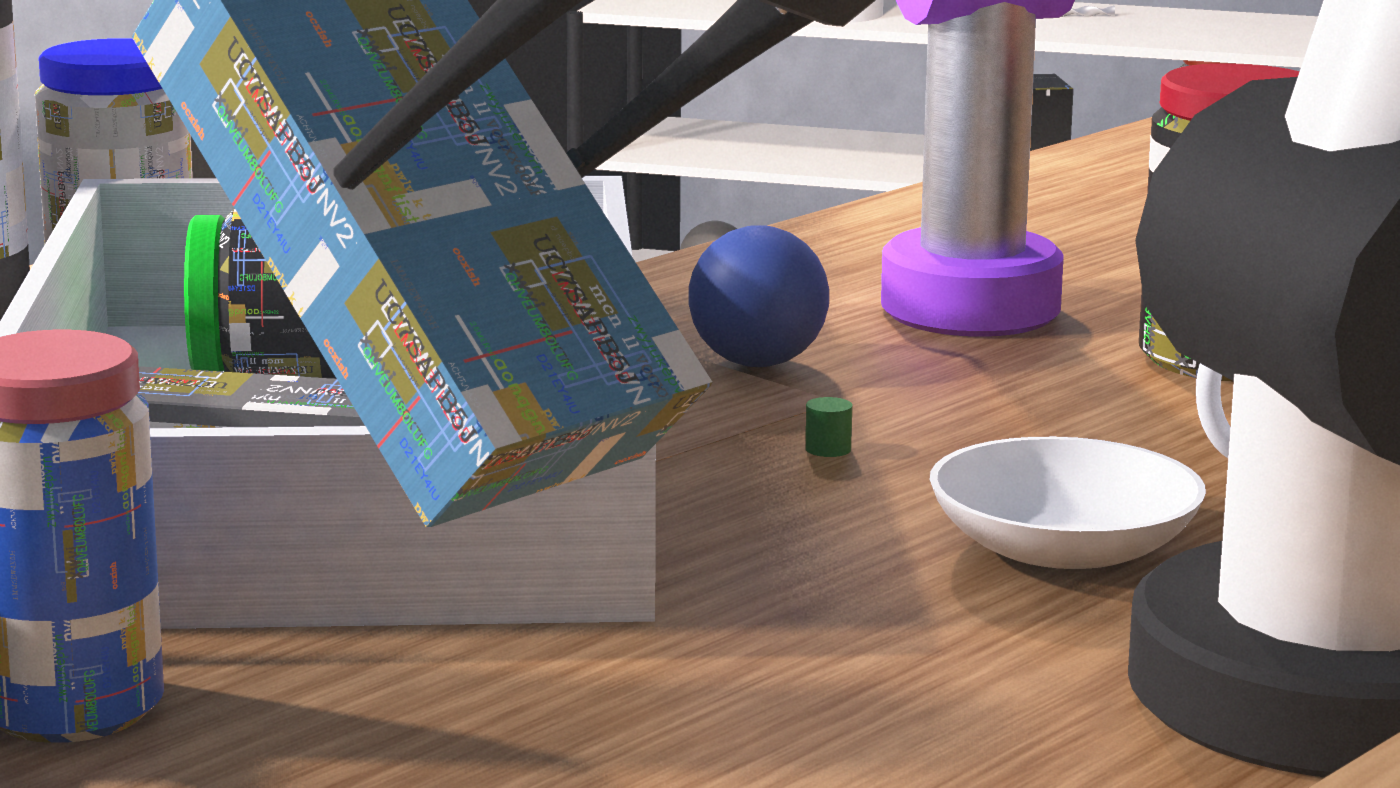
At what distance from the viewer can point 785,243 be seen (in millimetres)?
1345

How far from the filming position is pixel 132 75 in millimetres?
1410

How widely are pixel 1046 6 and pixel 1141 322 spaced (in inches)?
6.27

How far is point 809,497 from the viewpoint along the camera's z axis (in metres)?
1.205

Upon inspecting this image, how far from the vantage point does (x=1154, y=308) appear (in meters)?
1.005

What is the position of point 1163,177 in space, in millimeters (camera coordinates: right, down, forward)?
(159, -74, 990)

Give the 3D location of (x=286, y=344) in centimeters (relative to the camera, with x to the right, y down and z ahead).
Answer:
(-18.4, -2.2, 129.0)

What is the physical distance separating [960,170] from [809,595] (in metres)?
0.371

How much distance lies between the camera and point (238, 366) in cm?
129.7

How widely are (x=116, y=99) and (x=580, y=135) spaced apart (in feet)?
3.984

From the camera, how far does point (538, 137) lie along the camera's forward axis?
844 mm

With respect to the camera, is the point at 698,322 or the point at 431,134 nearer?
the point at 431,134

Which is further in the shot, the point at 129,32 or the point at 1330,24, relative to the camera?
the point at 129,32

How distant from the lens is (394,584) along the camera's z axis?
3.499 ft

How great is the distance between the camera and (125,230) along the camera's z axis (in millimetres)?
1398

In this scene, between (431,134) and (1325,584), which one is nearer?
(431,134)

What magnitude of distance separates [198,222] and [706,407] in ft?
0.800
